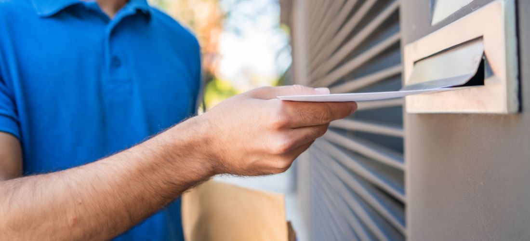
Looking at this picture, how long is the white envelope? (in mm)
203 mm
